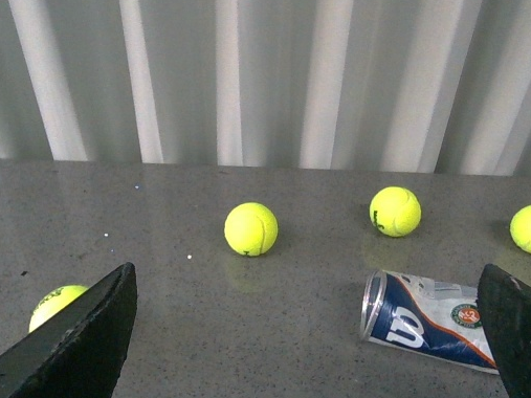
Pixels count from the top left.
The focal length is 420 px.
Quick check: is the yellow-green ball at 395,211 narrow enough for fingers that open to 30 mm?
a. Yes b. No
b
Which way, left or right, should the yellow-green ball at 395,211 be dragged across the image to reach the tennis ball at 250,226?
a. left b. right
a
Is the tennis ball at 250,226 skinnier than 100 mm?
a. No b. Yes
b
